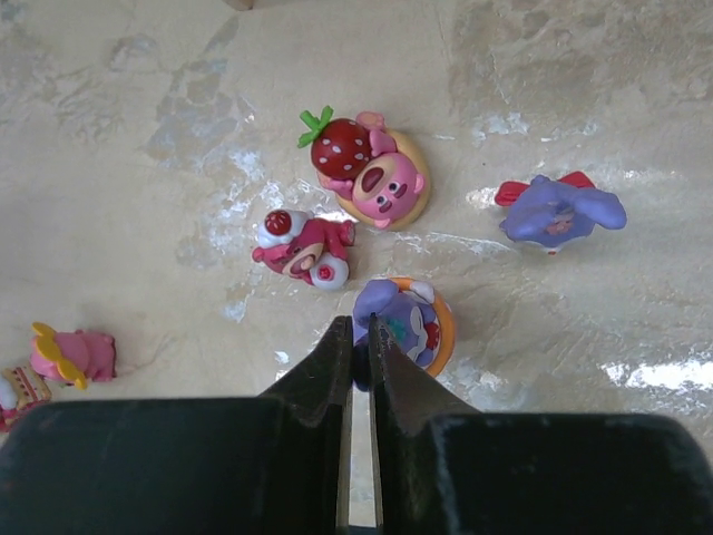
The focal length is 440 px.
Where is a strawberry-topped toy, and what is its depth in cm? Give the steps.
Pixel: (374, 169)
Opposite edges: (320, 117), (418, 214)
Span in pixels = sqrt((418 - 320)^2 + (214 - 117)^2) = 138 px
Physical span ≈ 7.1 cm
Distance from the camera = focal length * physical span / span in pixels = 440 * 7.1 / 138 = 22.6 cm
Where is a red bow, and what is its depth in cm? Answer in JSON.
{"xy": [510, 190], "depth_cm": 20.7}
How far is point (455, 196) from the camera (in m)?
0.243
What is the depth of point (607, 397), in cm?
21.8
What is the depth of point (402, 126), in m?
0.252
